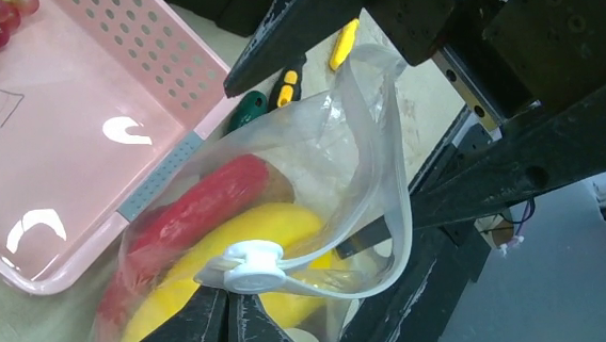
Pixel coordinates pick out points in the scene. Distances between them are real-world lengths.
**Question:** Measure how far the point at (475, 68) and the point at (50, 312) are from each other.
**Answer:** roughly 28.8 centimetres

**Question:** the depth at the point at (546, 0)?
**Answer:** Maybe 14.3 centimetres.

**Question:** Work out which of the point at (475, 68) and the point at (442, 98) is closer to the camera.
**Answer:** The point at (475, 68) sits closer.

